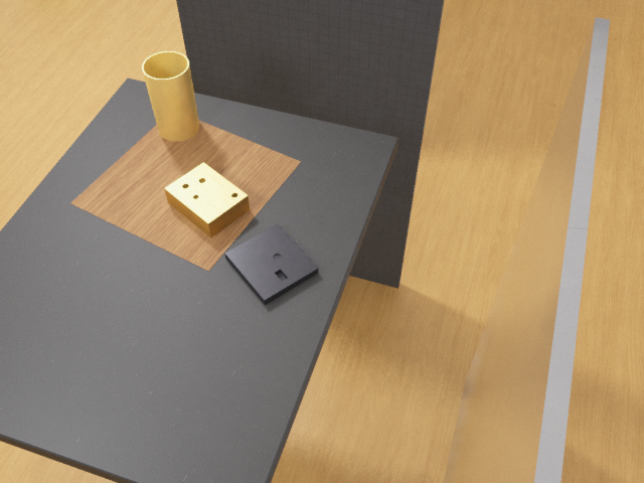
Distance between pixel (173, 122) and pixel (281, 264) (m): 0.35 meters
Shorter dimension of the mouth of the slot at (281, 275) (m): 0.01 meters
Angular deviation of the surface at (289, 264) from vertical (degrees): 90 degrees
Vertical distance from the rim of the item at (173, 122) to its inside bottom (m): 0.13 meters
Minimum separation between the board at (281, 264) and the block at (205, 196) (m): 0.05 meters
